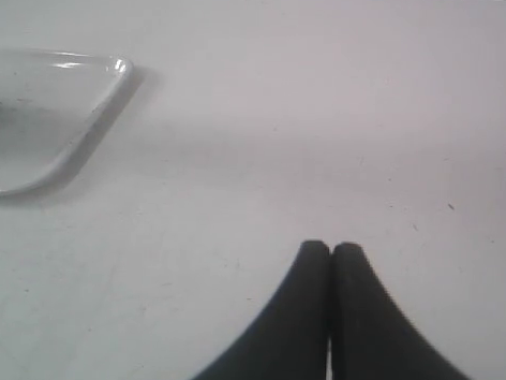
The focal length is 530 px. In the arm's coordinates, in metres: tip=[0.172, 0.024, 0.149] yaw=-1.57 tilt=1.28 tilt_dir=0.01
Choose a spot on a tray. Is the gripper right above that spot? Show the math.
Tray: pixel (64, 111)
Going straight down, the gripper lands: below the picture
Gap right in the picture ~ -0.218 m
Gap up in the picture ~ 0.287 m
Picture right, in the arm's axes = (cos(yaw), sin(yaw)) = (cos(-1.57), sin(-1.57)) = (0.001, -1.000)
Picture up, in the arm's axes = (-sin(yaw), cos(yaw)) = (1.000, 0.001)
Move = gap right * picture right + gap up * picture up = -0.218 * (0.001, -1.000) + 0.287 * (1.000, 0.001) = (0.287, 0.218) m
Target = tip + move = (0.172, 0.024) + (0.287, 0.218) = (0.459, 0.242) m
Distance to move = sqrt(0.287**2 + 0.218**2) = 0.360 m
Lined up (within 0.02 m)? 0.360 >= 0.02, so no
